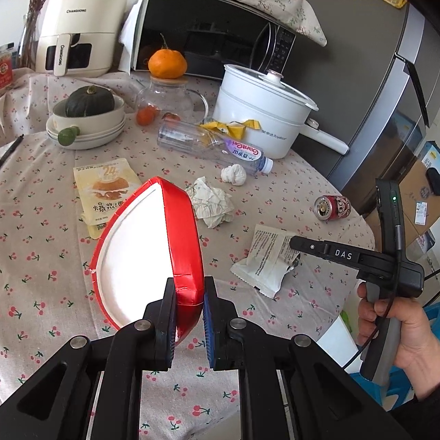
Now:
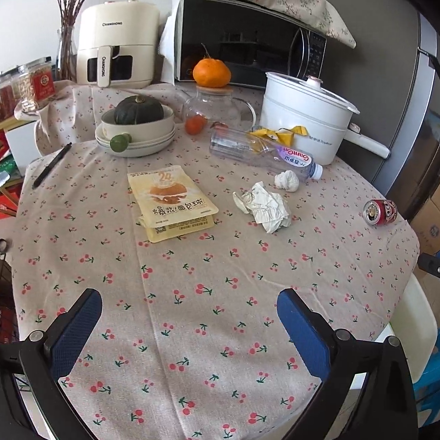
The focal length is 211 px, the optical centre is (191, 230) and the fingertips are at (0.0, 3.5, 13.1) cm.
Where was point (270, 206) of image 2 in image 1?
[212, 202]
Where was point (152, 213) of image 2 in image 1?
[93, 210]
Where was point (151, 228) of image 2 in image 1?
[91, 225]
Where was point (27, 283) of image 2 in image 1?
out of view
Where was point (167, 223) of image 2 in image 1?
[107, 220]
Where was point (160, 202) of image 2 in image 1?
[102, 198]
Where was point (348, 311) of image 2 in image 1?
[292, 306]
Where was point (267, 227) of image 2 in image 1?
[208, 222]
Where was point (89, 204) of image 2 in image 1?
[36, 200]
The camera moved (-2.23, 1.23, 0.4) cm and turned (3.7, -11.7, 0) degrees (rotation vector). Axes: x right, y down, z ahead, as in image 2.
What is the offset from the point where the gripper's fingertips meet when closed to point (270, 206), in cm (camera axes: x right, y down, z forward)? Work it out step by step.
In image 1: (212, 202)
Lens distortion: too large to triangulate
Depth ≈ 27.4 cm
Right of the camera ≈ 10.9 cm
Down from the camera ≈ -3.3 cm
Offset = (right, down, depth) − fingertips = (10.9, -3.3, 27.4) − (0.0, 3.5, 13.1) = (10.9, -6.8, 14.3) cm
Between the fingers? no
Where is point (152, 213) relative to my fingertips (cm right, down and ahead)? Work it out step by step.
In image 1: (93, 210)
Lens distortion: too large to triangulate
Depth ≈ 26.0 cm
Right of the camera = (x − centre x) × depth ÷ focal length = (152 − 191) × 26.0 ÷ 211 = -4.8 cm
Down from the camera = (y − centre y) × depth ÷ focal length = (213 − 230) × 26.0 ÷ 211 = -2.1 cm
Offset = (right, down, depth) − fingertips = (-4.8, -2.1, 26.0) − (0.0, 3.5, 13.1) = (-4.8, -5.6, 12.9) cm
Between the fingers? no
